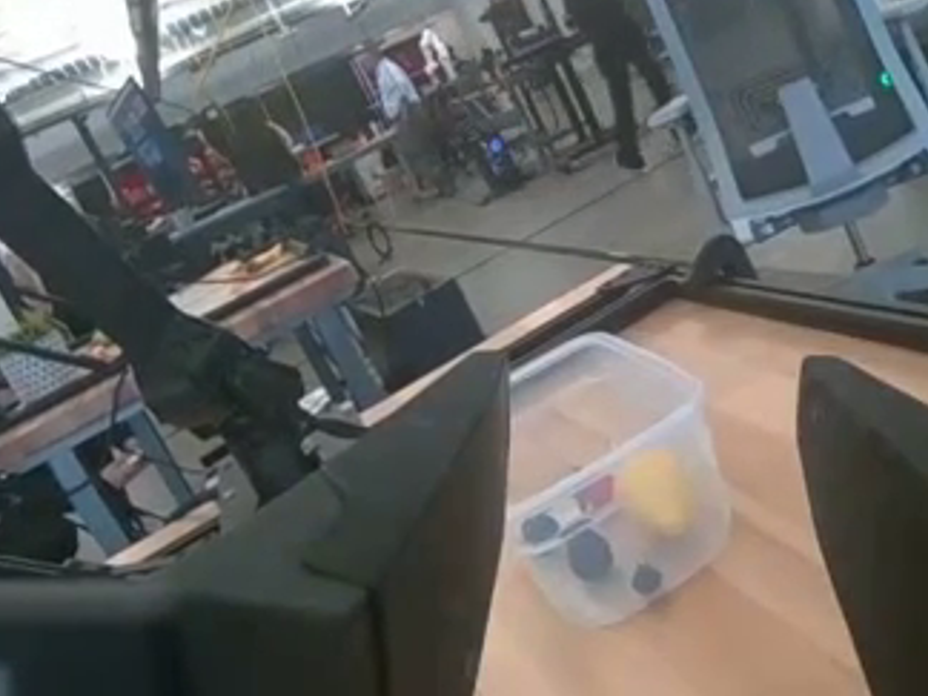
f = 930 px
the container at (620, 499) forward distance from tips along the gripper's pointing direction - 26.3 cm.
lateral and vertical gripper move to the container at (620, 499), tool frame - Right: 0.9 cm; down: 20.4 cm.
